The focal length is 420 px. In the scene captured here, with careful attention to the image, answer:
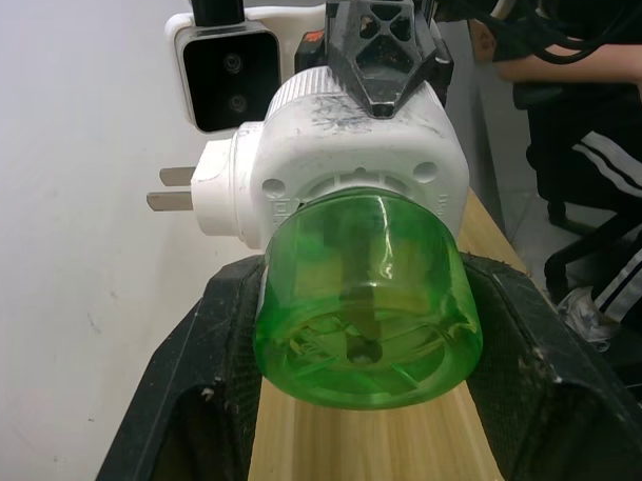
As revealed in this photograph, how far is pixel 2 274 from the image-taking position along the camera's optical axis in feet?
0.768

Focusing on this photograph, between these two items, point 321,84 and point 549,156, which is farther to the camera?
point 549,156

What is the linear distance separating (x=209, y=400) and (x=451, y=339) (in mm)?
41

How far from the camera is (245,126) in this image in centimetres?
11.7

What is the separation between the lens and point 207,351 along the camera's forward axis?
0.208ft

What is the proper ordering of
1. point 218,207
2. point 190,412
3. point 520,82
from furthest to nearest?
point 520,82 → point 218,207 → point 190,412

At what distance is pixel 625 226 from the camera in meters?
0.862

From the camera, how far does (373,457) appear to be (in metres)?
0.314

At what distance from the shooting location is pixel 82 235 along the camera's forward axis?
297mm

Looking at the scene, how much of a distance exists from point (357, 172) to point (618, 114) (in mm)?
907

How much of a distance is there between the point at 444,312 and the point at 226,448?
40mm

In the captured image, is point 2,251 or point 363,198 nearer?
point 363,198

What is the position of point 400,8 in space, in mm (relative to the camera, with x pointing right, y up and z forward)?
(20, 60, 107)

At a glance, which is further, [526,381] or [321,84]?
[321,84]

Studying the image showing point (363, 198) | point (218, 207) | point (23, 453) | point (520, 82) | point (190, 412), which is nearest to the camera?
point (190, 412)

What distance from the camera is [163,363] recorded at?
0.063 meters

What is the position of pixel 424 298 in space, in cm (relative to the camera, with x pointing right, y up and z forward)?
(1.7, -0.9, 6.9)

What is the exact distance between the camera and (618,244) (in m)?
0.904

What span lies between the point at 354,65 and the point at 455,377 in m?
0.070

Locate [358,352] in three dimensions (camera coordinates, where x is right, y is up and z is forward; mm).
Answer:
(7, -20, 77)

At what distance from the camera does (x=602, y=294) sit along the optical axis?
83.9cm

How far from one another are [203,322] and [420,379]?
42 mm

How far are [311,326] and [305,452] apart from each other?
308 millimetres
